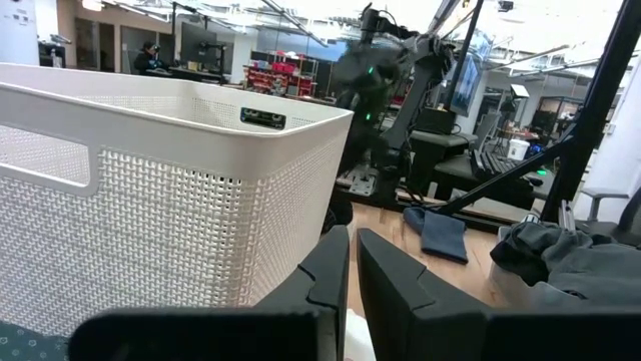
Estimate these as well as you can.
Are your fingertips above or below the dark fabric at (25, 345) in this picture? above
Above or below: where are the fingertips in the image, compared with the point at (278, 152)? below
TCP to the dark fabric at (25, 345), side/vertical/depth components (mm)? left 226, down 134 and forward 81
